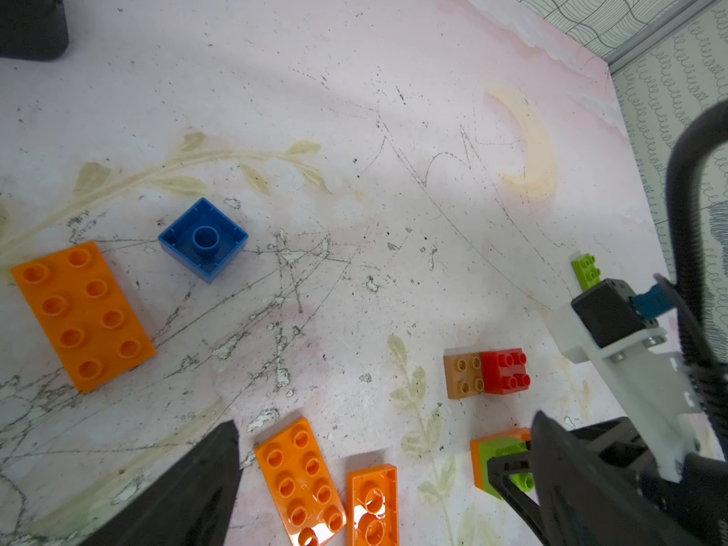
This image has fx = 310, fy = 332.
To stop the orange brick near (x=70, y=289) from being pushed sideways into the red square near (x=503, y=365), which side of the orange brick near (x=70, y=289) should a stopper go on, left or right, as the camera sees it?
Right.

To close the gap between the blue square near (x=203, y=240) and the orange brick near (x=70, y=289) by moving only the blue square near (x=203, y=240), which way should the arm slide it in the image, right or left?
Left.

If you read the image row by row starting at the bottom edge, which of the red square near (x=503, y=365) or the blue square near (x=203, y=240) comes up first?
The red square.

Moving the blue square near (x=203, y=240) only sideways to close the gap with the red square near (x=503, y=365), does it go right or left?
Right.

If a second camera were placed far out along the first camera's view direction, facing back at it, which object would it see as closer, the orange brick near (x=70, y=289) or the red square near (x=503, y=365)?
The red square.

